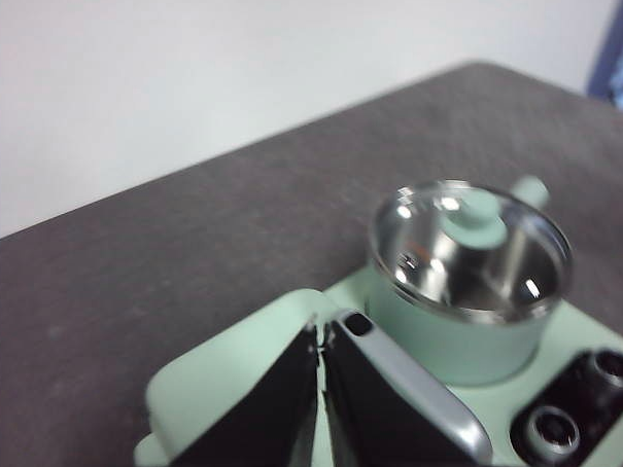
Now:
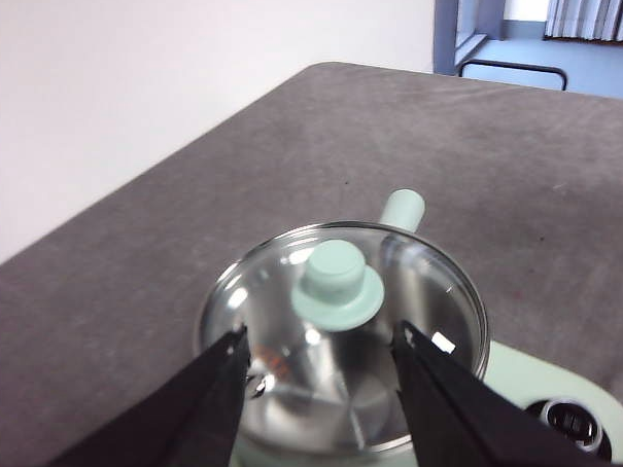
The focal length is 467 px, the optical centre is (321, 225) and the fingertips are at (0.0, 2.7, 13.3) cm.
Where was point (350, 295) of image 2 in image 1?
[483, 228]
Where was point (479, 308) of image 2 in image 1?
[571, 266]
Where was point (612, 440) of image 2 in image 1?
out of view
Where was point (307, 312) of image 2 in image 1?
[450, 230]
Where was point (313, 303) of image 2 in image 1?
[455, 227]
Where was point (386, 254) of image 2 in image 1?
[509, 217]
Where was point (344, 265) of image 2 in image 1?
[486, 207]
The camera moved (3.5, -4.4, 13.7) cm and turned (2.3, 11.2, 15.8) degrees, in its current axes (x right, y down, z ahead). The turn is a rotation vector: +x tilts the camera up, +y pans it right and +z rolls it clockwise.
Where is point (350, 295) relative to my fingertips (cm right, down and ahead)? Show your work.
In image 1: (483, 228)
Lens distortion: small
Corrected for the turn = (483, 228) rotated by (-2.3, -11.2, -15.8) degrees = (385, 216)
Parallax in y = 216 - 295 = -79 px
Pixels from centre = 216 - 225 = -9 px
Depth = (focal length * move down - pixels from centre * move ahead) / parallax = (467 * (-4.4) - (-9) * 13.7) / (-79) = (-2054.8 - (-123.3)) / (-79) = -1931.5 / (-79) = 24.4 cm
Right of the camera = (x - centre x) * depth / focal length = (350 - 321) * 24.4 / 467 = 1.5 cm
Down from the camera = (y - centre y) * depth / focal length = (295 - 225) * 24.4 / 467 = 3.7 cm
Offset = (right, down, depth) - fingertips = (1.5, 3.7, 24.4) - (0.0, 2.7, 13.3) = (1.5, 1.0, 11.1) cm
Would closing now pinch that exact spot? no
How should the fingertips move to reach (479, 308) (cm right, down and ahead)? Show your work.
In image 1: (571, 266)
Lens distortion: small
Corrected for the turn = (571, 266) rotated by (-2.3, -11.2, -15.8) degrees = (469, 228)
Parallax in y = 228 - 308 = -80 px
Pixels from centre = 228 - 225 = 3 px
Depth = (focal length * move down - pixels from centre * move ahead) / parallax = (467 * (-4.4) - 3 * 13.7) / (-80) = (-2054.8 - 41.1) / (-80) = -2095.9 / (-80) = 26.2 cm
Right of the camera = (x - centre x) * depth / focal length = (479 - 321) * 26.2 / 467 = 8.9 cm
Down from the camera = (y - centre y) * depth / focal length = (308 - 225) * 26.2 / 467 = 4.7 cm
Offset = (right, down, depth) - fingertips = (8.9, 4.7, 26.2) - (0.0, 2.7, 13.3) = (8.9, 2.0, 12.9) cm
Would closing now pinch that exact spot? no
